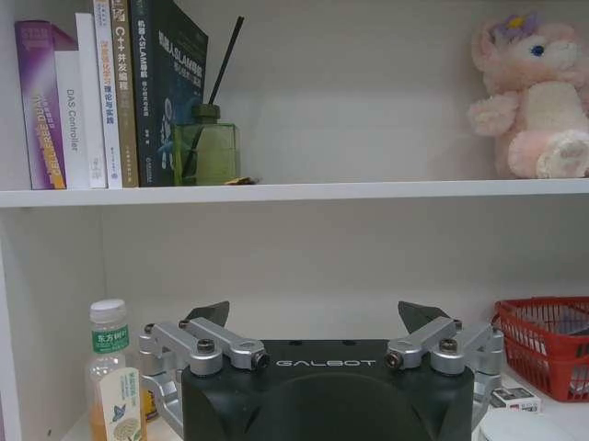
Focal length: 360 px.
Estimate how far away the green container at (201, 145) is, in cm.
50.6
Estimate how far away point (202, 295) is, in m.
0.67
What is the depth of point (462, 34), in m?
0.65
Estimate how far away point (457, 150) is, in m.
0.67
